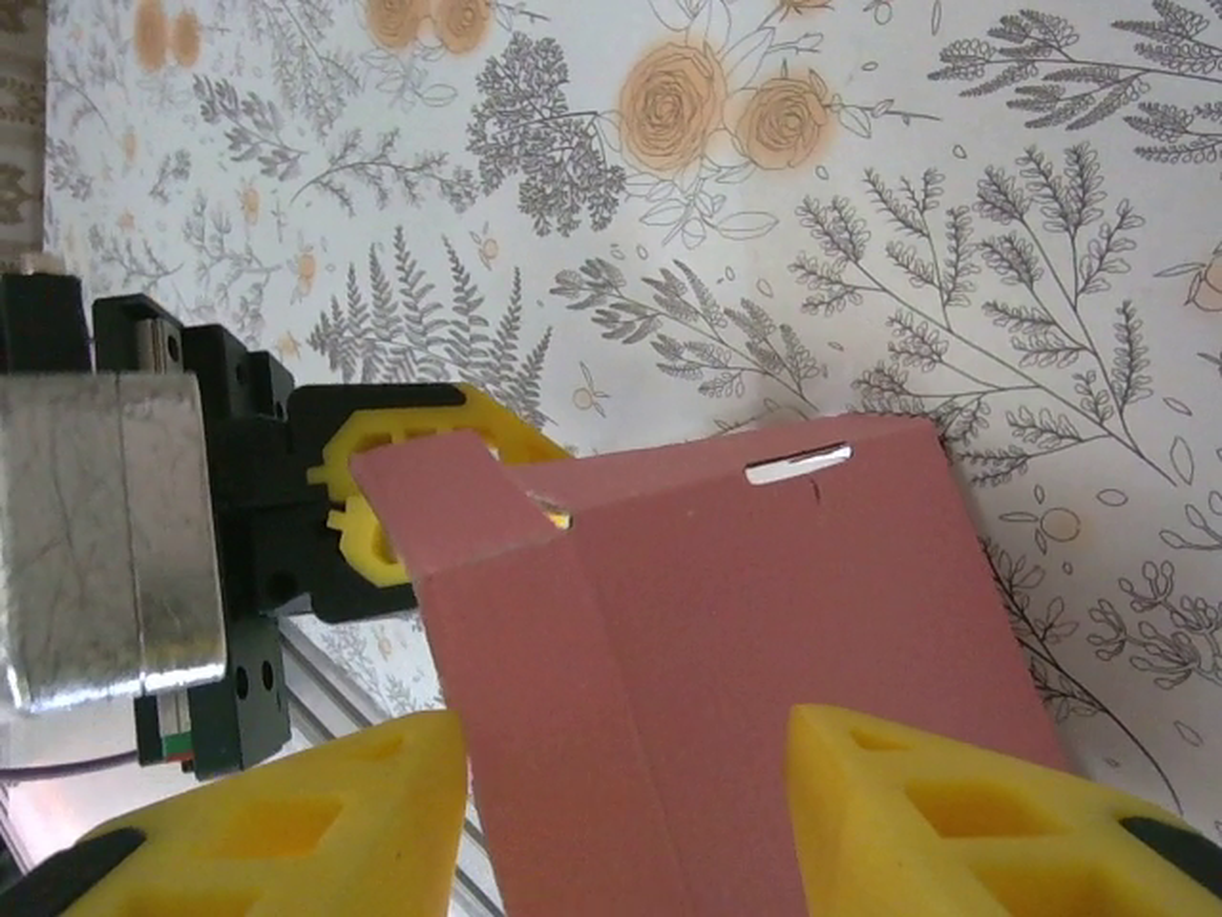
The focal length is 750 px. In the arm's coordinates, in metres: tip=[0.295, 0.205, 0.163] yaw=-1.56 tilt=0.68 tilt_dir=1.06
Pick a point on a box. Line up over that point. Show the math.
Box: at (718, 631)
Going straight down, the gripper lands at: (830, 588)
Gap right in the picture ≈ -0.010 m
Gap up in the picture ≈ -0.002 m
Picture right, in the arm's axes = (cos(yaw), sin(yaw)) = (cos(-1.56), sin(-1.56)) = (0.011, -1.000)
Picture up, in the arm's axes = (-sin(yaw), cos(yaw)) = (1.000, 0.011)
Move = gap right · picture right + gap up · picture up = -0.010 · (0.011, -1.000) + (-0.002) · (1.000, 0.011) = (-0.002, 0.010) m
Target = tip + move = (0.295, 0.205) + (-0.002, 0.010) = (0.293, 0.215) m
Distance to move = √((-0.002)² + 0.010²) = 0.010 m
Lined up to begin with (within 0.02 m)? 0.010 < 0.02, so yes
